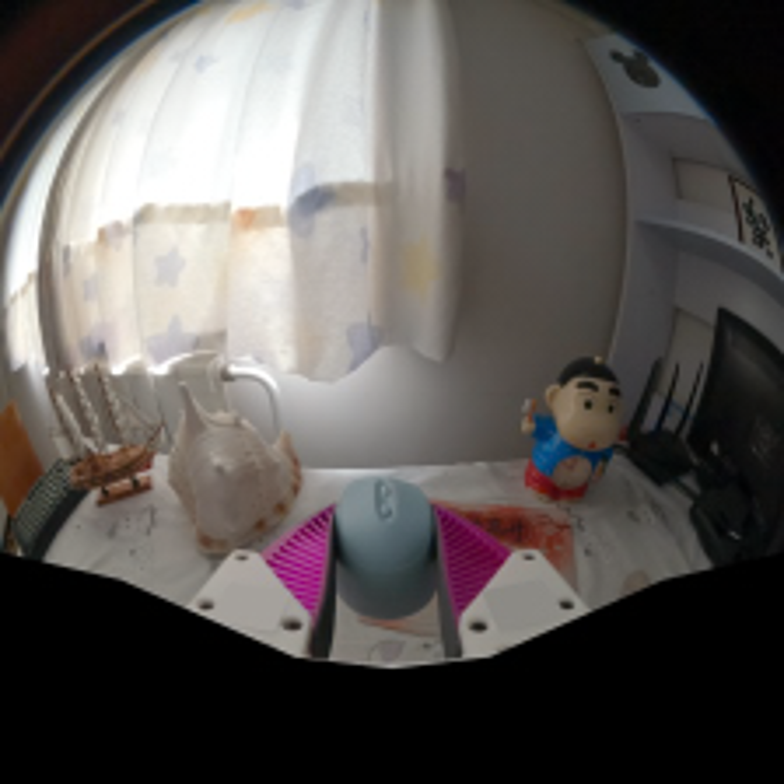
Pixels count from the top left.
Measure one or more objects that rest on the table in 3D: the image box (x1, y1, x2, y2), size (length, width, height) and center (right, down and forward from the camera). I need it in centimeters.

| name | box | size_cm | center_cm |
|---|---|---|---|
| large conch seashell | [168, 385, 301, 553] | [19.6, 10.8, 14.3] | [-18.8, 9.8, 34.2] |

